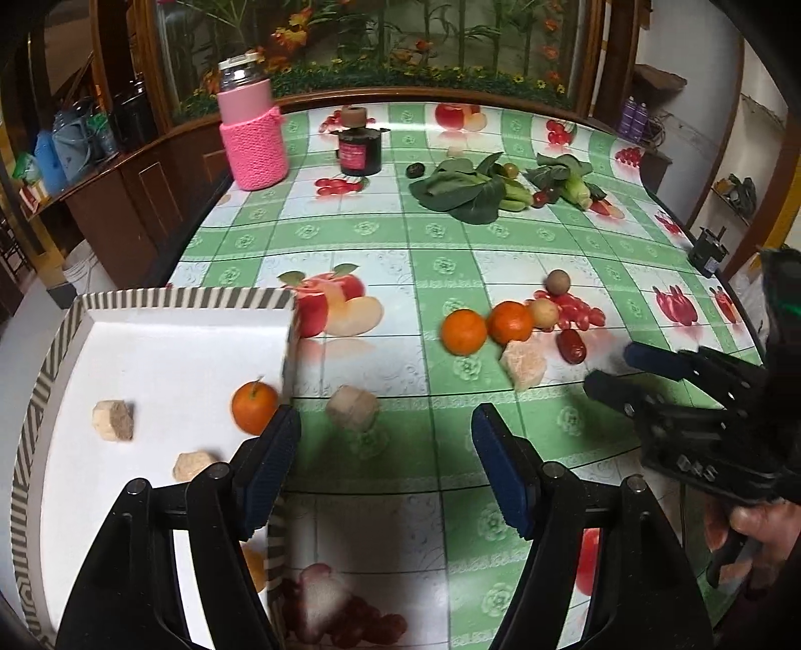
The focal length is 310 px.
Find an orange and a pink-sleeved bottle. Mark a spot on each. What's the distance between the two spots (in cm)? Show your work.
Orange: pixel (463, 332), depth ≈ 19.0 cm
Pink-sleeved bottle: pixel (251, 118), depth ≈ 27.4 cm
Offset across the image ≈ 32.2 cm
Depth offset = 27.4 − 19.0 = 8.4 cm
Straight-line distance = √(offset across the image² + depth offset²) = √(32.2² + 8.4²) = 33.3 cm
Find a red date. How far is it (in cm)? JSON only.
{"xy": [571, 346], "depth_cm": 19.2}
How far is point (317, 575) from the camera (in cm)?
11.9
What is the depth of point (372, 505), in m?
0.145
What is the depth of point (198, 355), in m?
0.191
